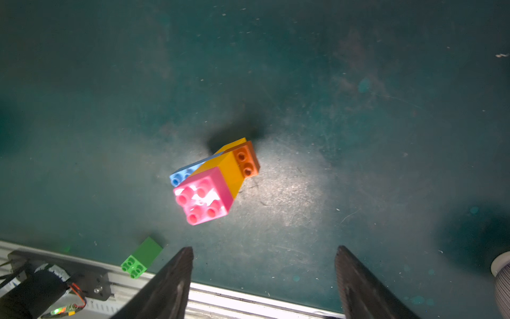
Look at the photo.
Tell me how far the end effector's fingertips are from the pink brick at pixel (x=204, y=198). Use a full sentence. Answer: From the fingertips, the distance to the pink brick at pixel (x=204, y=198) comes to 5.9 centimetres.
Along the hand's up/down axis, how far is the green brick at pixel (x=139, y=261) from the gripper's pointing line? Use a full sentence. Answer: From the hand camera's perspective, the green brick at pixel (x=139, y=261) is offset from the gripper centerline by 16.7 centimetres down.
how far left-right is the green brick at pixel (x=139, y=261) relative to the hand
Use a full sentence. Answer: The side-to-side move that centers the gripper on the green brick at pixel (x=139, y=261) is 18.4 centimetres to the left.
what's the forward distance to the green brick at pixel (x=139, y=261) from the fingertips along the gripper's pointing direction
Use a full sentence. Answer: Along the tool axis, the green brick at pixel (x=139, y=261) sits beyond the tool tip by 11.2 centimetres.
